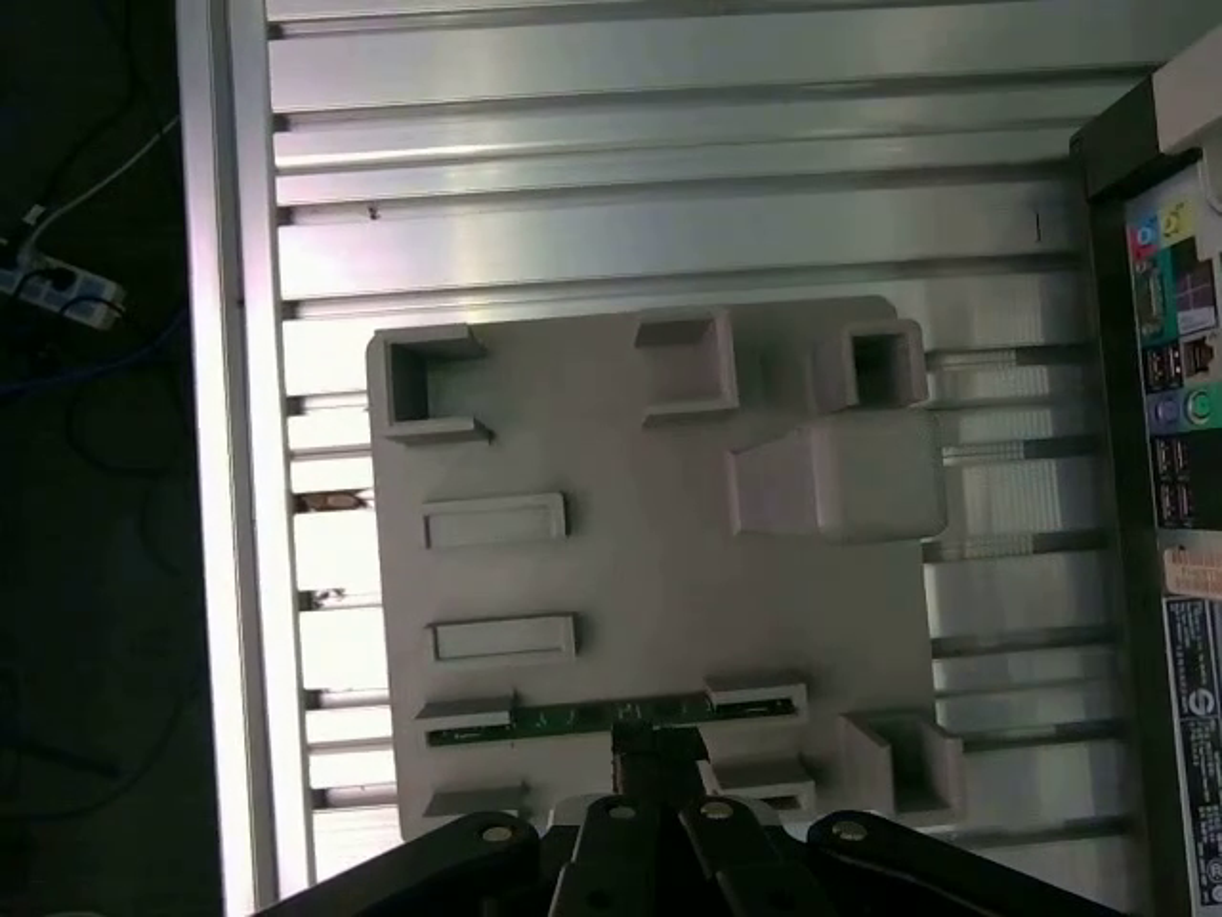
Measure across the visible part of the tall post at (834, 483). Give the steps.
Real span ≈ 2.8 cm
Endpoints: (832, 414), (837, 538)
Span in pixels = √((837 − 832)² + (538 − 414)²) = 124 px
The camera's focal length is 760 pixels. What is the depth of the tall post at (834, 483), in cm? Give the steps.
Distance = focal length × real span / span in pixels = 760 × 2.8 / 124 = 17.2 cm
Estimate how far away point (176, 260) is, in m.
1.133
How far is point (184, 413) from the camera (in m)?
1.122
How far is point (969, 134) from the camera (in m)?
0.320
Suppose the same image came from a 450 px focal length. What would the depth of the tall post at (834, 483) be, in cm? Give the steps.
Distance = focal length × real span / span in pixels = 450 × 2.8 / 124 = 10.2 cm
